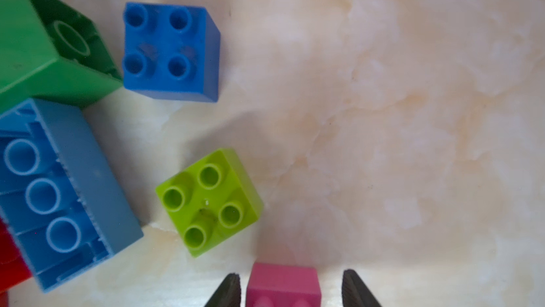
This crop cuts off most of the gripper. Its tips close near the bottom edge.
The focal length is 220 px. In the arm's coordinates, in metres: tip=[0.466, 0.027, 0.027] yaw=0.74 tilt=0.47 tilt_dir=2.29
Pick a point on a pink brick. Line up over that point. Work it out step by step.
Pink brick: pixel (283, 294)
Going straight down, the gripper lands at: (292, 285)
Gap right in the image ≈ -0.003 m
Gap up in the image ≈ -0.002 m
Image right, in the arm's axes = (cos(yaw), sin(yaw)) = (cos(0.74), sin(0.74)) = (0.738, 0.674)
Image up, in the arm's axes = (-sin(yaw), cos(yaw)) = (-0.674, 0.738)
Move = gap right * image right + gap up * image up = -0.003 * (0.738, 0.674) + (-0.002) * (-0.674, 0.738) = (-0.001, -0.003) m
Goal = tip + move = (0.466, 0.027) + (-0.001, -0.003) = (0.465, 0.024) m
Length of the move = sqrt((-0.001)^2 + (-0.003)^2) = 0.003 m
Lined up to begin with (within 0.02 m)? 0.003 < 0.02, so yes
